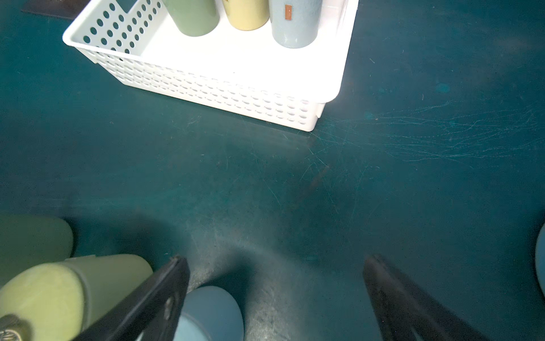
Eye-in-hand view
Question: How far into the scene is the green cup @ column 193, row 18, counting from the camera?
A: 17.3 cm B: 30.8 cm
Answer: B: 30.8 cm

